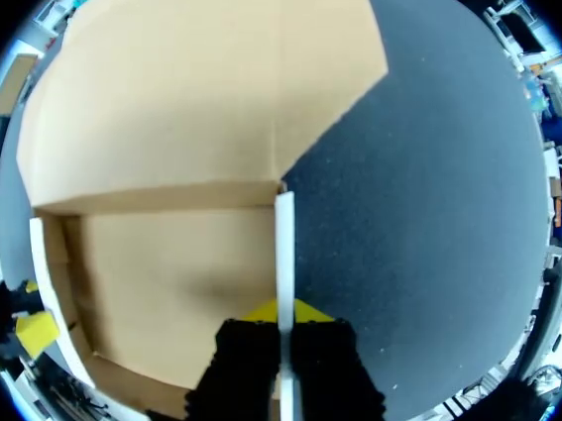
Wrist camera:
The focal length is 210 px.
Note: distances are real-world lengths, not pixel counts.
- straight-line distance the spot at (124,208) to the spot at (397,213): 16.1 cm
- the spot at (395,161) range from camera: 10.6 cm
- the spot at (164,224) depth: 10.4 cm
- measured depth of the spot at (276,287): 10.5 cm
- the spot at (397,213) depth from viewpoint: 10.6 cm
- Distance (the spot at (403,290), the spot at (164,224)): 14.9 cm
